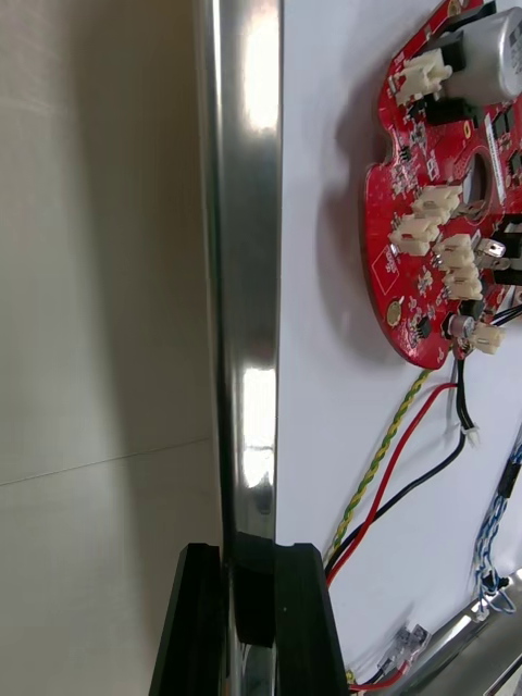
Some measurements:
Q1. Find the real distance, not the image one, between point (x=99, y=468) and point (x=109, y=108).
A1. 9.5 centimetres

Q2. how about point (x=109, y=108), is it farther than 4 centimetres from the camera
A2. yes

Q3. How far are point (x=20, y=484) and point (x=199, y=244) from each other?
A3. 8.2 centimetres

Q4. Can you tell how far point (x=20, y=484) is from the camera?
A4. 11.7 centimetres

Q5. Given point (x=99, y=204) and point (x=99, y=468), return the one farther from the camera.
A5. point (x=99, y=468)

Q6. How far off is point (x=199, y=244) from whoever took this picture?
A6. 11.6 centimetres

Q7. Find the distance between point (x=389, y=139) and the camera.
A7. 13.0 centimetres

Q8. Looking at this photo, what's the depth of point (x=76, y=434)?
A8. 11.9 centimetres

